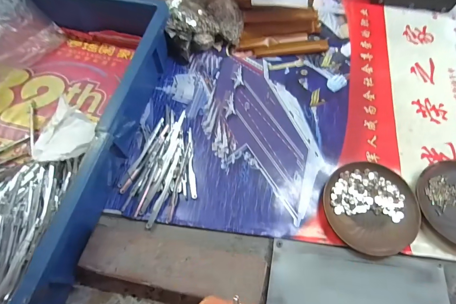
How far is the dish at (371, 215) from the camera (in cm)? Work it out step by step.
Endpoints: (323, 209), (419, 209)
True size ≈ 11.9 cm
Size in the image = 419 − 323 = 96 px
Focal length ≈ 270 px
Distance = focal length × true size ÷ size in the image = 270 × 11.9 ÷ 96 = 33.5 cm
